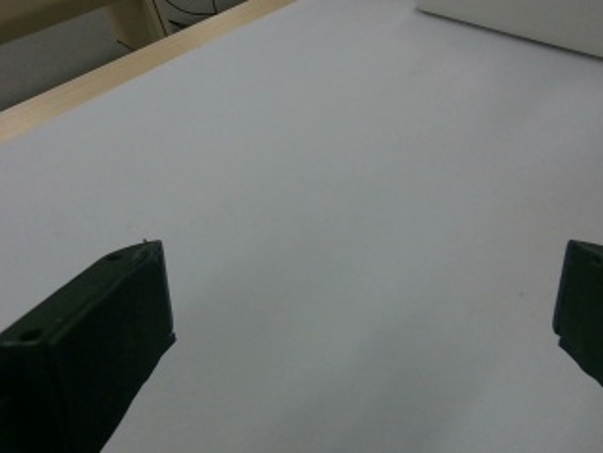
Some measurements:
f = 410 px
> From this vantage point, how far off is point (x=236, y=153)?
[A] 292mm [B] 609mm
A
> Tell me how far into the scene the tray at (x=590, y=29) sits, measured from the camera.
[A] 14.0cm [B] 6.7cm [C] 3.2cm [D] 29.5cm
D
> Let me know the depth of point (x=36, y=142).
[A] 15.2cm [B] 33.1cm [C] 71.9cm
B
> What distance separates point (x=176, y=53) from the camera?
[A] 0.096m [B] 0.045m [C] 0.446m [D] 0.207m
C
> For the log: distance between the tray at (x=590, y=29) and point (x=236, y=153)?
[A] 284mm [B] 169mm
A
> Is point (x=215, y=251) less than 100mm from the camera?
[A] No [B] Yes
A
